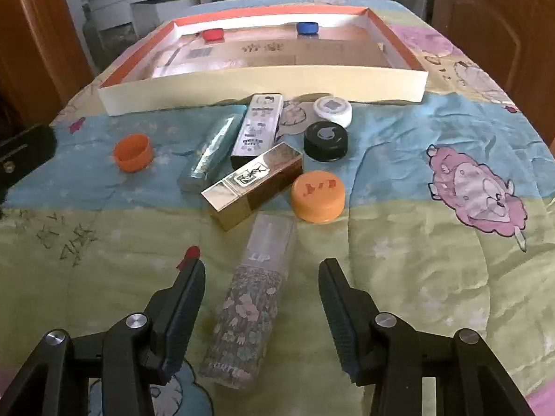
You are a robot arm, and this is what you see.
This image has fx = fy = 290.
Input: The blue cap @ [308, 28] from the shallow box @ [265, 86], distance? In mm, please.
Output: 174
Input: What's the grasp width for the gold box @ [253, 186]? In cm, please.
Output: 2.3
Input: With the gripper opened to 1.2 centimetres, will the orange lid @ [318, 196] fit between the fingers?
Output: no
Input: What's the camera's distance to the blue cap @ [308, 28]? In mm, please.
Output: 329
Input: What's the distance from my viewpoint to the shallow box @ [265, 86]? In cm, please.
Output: 22.3
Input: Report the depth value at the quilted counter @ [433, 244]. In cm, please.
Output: 13.3
